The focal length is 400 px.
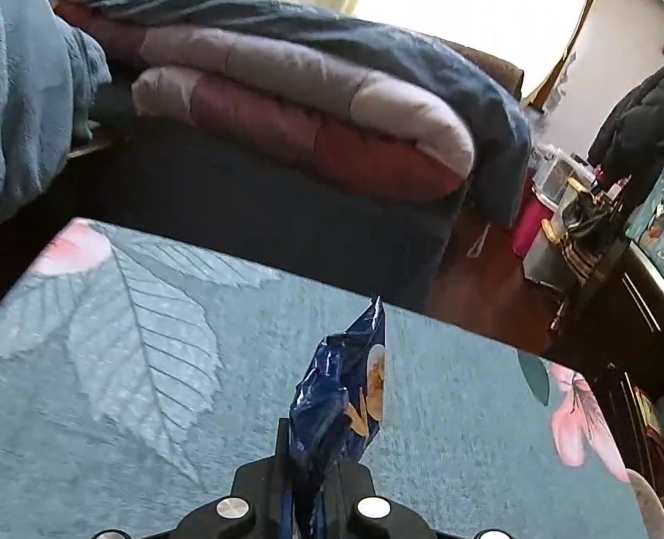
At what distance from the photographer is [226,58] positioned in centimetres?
52.6

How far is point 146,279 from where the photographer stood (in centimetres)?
25.8

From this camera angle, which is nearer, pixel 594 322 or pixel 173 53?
pixel 173 53

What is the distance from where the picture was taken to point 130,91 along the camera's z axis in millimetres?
572

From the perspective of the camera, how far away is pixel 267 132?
1.743 ft

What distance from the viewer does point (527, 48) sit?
2316mm

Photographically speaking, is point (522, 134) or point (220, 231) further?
point (220, 231)

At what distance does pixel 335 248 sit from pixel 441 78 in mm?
289

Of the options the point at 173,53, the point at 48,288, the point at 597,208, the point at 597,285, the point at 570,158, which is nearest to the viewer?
the point at 48,288

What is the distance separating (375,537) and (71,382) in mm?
185

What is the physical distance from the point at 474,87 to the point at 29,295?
536 mm

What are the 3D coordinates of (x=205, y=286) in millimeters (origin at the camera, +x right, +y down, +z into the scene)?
(-91, 11, 276)

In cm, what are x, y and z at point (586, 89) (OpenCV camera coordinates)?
(190.6, -142.0, 228.1)

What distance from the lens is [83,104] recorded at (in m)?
0.477

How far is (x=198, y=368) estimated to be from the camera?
8.52 inches

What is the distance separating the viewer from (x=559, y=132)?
2.503 metres

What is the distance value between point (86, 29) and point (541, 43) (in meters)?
2.878
